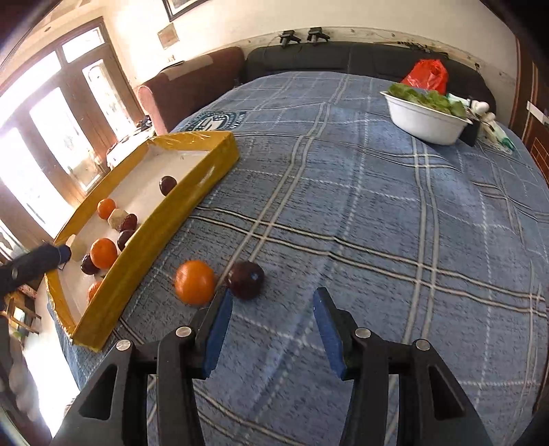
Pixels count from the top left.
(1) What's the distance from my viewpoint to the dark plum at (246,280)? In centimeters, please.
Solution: 15.1 centimeters
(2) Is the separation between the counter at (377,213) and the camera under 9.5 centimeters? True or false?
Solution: false
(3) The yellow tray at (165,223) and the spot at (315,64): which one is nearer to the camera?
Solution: the yellow tray at (165,223)
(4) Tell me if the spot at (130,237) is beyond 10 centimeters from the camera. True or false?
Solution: true
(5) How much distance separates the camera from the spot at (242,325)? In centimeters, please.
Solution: 14.7 centimeters
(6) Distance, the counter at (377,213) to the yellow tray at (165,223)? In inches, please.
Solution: 8.3 inches
